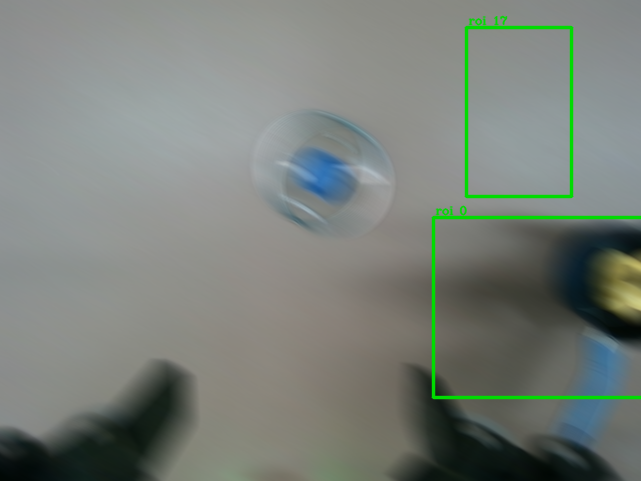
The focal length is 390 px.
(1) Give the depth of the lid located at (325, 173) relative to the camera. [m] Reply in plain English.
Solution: The lid located at (325, 173) sits 0.529 m from the camera.
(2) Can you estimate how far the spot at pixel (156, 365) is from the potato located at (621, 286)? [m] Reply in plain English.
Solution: Straight-line distance, the potato located at (621, 286) to the spot at pixel (156, 365): 0.711 m.
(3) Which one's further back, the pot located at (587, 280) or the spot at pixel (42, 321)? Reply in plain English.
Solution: Measured from the camera, the farther of the pot located at (587, 280) and the spot at pixel (42, 321) is the spot at pixel (42, 321).
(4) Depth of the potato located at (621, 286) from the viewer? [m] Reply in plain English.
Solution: From the viewpoint of this photo, the potato located at (621, 286) is 0.527 m away.
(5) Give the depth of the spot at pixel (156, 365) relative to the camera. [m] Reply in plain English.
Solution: The estimated depth of the spot at pixel (156, 365) from the camera is 0.645 m.
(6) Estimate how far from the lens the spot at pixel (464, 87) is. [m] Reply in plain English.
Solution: The spot at pixel (464, 87) is at a depth of 0.564 m.
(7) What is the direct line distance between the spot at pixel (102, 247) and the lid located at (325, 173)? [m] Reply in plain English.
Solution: Going straight from the spot at pixel (102, 247) to the lid located at (325, 173) covers 0.373 m.
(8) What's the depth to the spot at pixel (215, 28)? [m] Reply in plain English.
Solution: From where the picture was taken, the spot at pixel (215, 28) is about 0.550 m away.
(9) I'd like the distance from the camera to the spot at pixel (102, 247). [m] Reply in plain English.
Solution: The spot at pixel (102, 247) sits 0.608 m from the camera.
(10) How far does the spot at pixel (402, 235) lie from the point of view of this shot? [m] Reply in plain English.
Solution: The camera's distance to the spot at pixel (402, 235) comes out to 0.604 m.
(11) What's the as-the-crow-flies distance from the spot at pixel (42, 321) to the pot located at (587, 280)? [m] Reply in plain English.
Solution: As the crow flies, the spot at pixel (42, 321) to the pot located at (587, 280) is 0.834 m.
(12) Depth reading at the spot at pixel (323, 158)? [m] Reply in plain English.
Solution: The estimated depth of the spot at pixel (323, 158) from the camera is 0.526 m.
